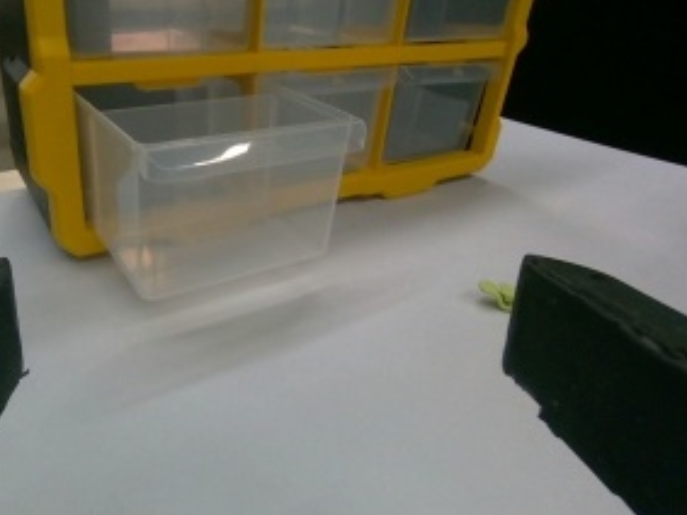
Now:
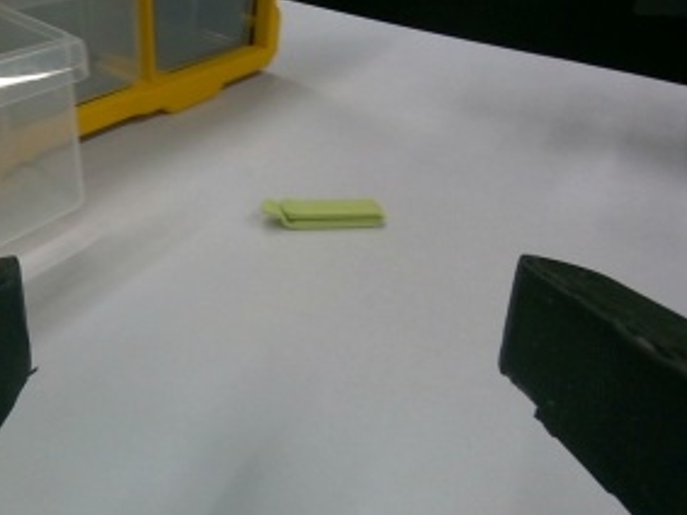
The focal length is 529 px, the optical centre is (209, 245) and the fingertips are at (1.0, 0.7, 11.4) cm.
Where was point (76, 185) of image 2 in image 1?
[323, 238]
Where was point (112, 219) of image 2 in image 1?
[338, 274]
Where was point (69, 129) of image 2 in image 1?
[328, 191]
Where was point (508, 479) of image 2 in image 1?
out of view
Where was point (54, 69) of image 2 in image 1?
[335, 140]
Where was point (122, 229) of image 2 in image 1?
[348, 283]
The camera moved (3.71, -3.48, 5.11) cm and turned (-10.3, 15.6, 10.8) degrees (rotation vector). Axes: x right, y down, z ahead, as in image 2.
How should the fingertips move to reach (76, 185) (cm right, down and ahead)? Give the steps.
In image 1: (323, 238)
Lens distortion: small
Corrected for the turn = (323, 238) rotated by (10.3, -15.6, -10.8) degrees = (166, 135)
Parallax in x = 166 - 76 = 90 px
Pixels from centre = 166 - 209 = -43 px
Depth = (focal length * move right - pixels from centre * move ahead) / parallax = (529 * 3.71 - (-43) * 5.11) / 90 = (1962.59 - (-219.73)) / 90 = 2182.32 / 90 = 24.2 cm
Right of the camera = (x - centre x) * depth / focal length = (76 - 209) * 24.2 / 529 = -6.1 cm
Down from the camera = (y - centre y) * depth / focal length = (185 - 245) * 24.2 / 529 = -2.7 cm
Offset = (right, down, depth) - fingertips = (-6.1, -2.7, 24.2) - (1.0, 0.7, 11.4) = (-7.1, -3.4, 12.8) cm
Between the fingers? no
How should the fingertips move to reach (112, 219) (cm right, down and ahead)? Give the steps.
In image 1: (338, 274)
Lens distortion: small
Corrected for the turn = (338, 274) rotated by (10.3, -15.6, -10.8) degrees = (187, 168)
Parallax in x = 187 - 112 = 75 px
Pixels from centre = 187 - 209 = -22 px
Depth = (focal length * move right - pixels from centre * move ahead) / parallax = (529 * 3.71 - (-22) * 5.11) / 75 = (1962.59 - (-112.42)) / 75 = 2075.01 / 75 = 27.7 cm
Right of the camera = (x - centre x) * depth / focal length = (112 - 209) * 27.7 / 529 = -5.1 cm
Down from the camera = (y - centre y) * depth / focal length = (219 - 245) * 27.7 / 529 = -1.4 cm
Offset = (right, down, depth) - fingertips = (-5.1, -1.4, 27.7) - (1.0, 0.7, 11.4) = (-6.1, -2.1, 16.3) cm
Between the fingers? no
